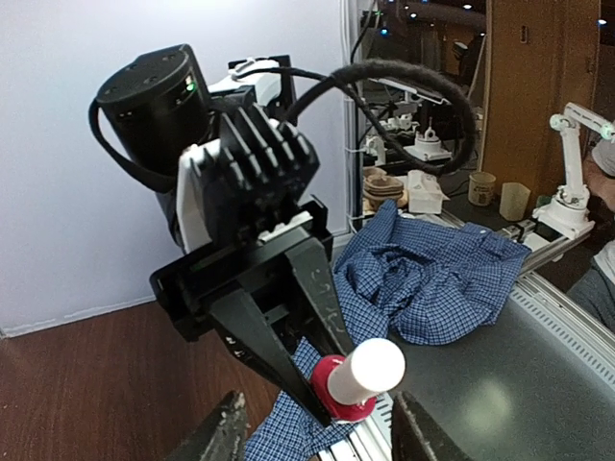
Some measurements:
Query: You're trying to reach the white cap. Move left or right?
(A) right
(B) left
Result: A
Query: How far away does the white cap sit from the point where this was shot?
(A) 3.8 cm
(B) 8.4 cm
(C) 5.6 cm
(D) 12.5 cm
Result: B
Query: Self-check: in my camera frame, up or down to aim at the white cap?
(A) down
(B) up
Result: B
